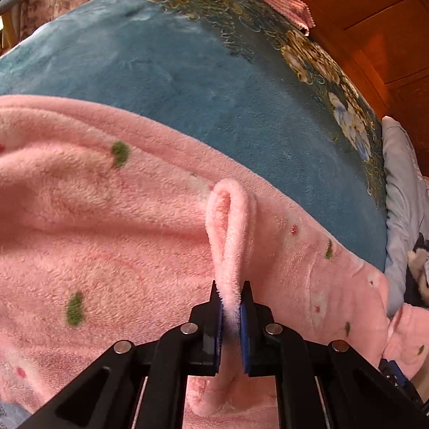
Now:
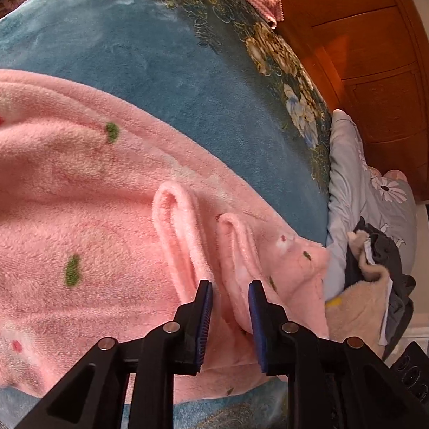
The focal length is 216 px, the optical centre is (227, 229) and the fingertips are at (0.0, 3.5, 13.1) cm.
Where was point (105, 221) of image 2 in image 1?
[119, 254]
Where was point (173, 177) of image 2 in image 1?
[200, 205]
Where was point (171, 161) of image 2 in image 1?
[198, 186]
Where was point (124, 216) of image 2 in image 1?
[142, 249]
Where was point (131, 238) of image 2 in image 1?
[150, 274]
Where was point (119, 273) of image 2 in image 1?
[130, 316]
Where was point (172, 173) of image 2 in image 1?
[199, 200]
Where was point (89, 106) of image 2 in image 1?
[97, 125]
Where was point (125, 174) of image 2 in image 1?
[139, 202]
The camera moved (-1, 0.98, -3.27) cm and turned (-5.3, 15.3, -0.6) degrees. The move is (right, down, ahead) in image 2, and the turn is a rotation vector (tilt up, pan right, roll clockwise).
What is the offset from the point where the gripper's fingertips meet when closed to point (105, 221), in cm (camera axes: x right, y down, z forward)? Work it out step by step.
Same point in image 1: (119, 254)
Lens distortion: significant, but it mostly cancels in the depth
With the camera's turn undone = (119, 254) rotated by (5.3, -15.3, 0.6) degrees = (34, 235)
Disparity in x = 34 - 105 = -71 px
Pixels from centre = 34 - 227 = -193 px
Depth = (focal length * move right - pixels from centre * move ahead) / disparity = (216 * (-1) - (-193) * (-3.27)) / (-71) = (-216 - 631.11) / (-71) = -847.11 / (-71) = 11.9 cm
Right of the camera: about -7.6 cm
Down from the camera: about -0.5 cm
From the fingertips = (right, down, depth) - fingertips = (-7.6, -0.5, 11.9) - (0.0, 3.5, 13.1) = (-7.6, -4.0, -1.2) cm
Between the fingers? no
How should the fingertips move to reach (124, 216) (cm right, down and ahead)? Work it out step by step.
Same point in image 1: (142, 249)
Lens distortion: significant, but it mostly cancels in the depth
With the camera's turn undone = (142, 249) rotated by (5.3, -15.3, 0.6) degrees = (66, 229)
Disparity in x = 66 - 124 = -58 px
Pixels from centre = 66 - 227 = -161 px
Depth = (focal length * move right - pixels from centre * move ahead) / disparity = (216 * (-1) - (-161) * (-3.27)) / (-58) = (-216 - 526.47) / (-58) = -742.47 / (-58) = 12.8 cm
Right of the camera: about -6.7 cm
Down from the camera: about -0.8 cm
From the fingertips = (right, down, depth) - fingertips = (-6.7, -0.8, 12.8) - (0.0, 3.5, 13.1) = (-6.7, -4.3, -0.3) cm
Between the fingers? no
